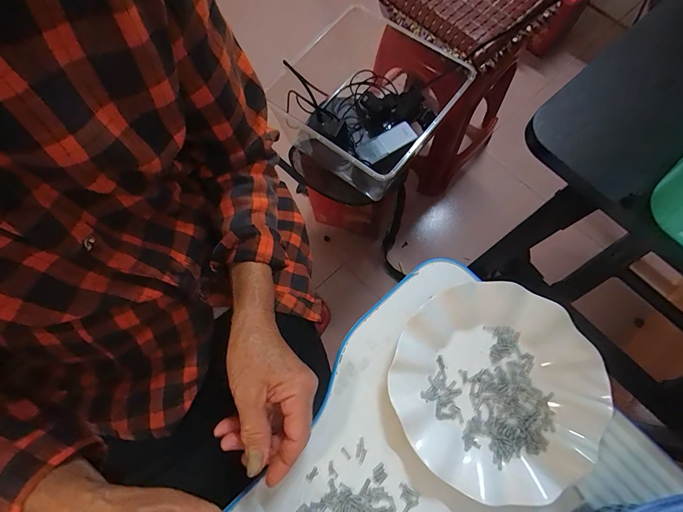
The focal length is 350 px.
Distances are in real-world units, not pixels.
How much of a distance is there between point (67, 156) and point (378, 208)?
68.9 cm

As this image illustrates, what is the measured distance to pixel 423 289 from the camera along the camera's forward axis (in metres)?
0.35

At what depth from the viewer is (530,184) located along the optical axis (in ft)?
3.60

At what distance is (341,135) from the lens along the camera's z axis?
75.5 centimetres

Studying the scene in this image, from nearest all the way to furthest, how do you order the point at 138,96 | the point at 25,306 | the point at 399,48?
the point at 138,96, the point at 25,306, the point at 399,48

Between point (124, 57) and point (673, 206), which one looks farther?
point (673, 206)

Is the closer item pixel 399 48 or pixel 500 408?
pixel 500 408

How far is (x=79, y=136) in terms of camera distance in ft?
0.65

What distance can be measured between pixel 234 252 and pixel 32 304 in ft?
0.52

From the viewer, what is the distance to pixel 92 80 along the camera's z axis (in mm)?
202

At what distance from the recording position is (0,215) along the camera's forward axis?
200 mm

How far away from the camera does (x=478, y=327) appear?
1.118 ft

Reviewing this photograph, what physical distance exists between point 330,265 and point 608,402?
805 millimetres

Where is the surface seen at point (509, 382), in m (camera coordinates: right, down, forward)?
(0.157, 0.118, 0.325)

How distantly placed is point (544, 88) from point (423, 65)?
0.73 m

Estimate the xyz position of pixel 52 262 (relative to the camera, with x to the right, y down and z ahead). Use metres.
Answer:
(-0.219, 0.005, 0.263)

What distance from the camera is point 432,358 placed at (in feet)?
1.08

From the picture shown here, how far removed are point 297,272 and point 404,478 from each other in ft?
0.91

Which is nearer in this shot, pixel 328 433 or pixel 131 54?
pixel 131 54

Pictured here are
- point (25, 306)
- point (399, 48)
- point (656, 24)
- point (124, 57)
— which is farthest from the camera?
point (399, 48)

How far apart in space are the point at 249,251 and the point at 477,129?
1.07 meters

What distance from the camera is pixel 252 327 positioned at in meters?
0.30

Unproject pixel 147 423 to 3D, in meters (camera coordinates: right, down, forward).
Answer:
(-0.224, 0.195, 0.401)
